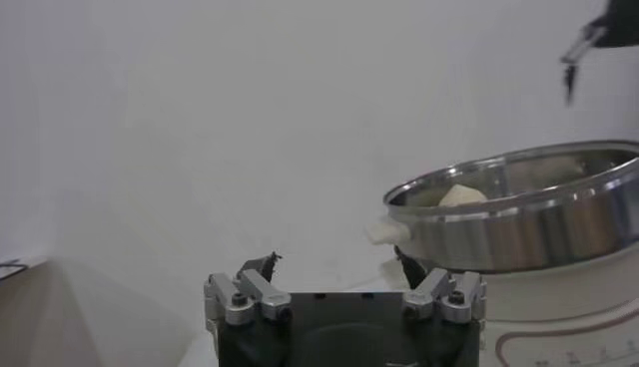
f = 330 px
(1) What's the z-distance of the steamer at (519, 213) from the camera?
A) 62.1 cm B) 135.2 cm C) 294.2 cm D) 28.6 cm
Solution: D)
(2) Depth of the point at (98, 262) from the viewer?
A) 96.6 cm B) 29.2 cm C) 43.5 cm D) 64.9 cm
Solution: D)
(3) From the camera, how far is the point at (50, 95)?
A) 30.0 cm B) 60.2 cm
Solution: B)
(4) Not the pixel distance, the real one: how far is the point at (98, 262) from the steamer at (519, 213)?
A) 72.8 cm B) 41.5 cm
Solution: A)
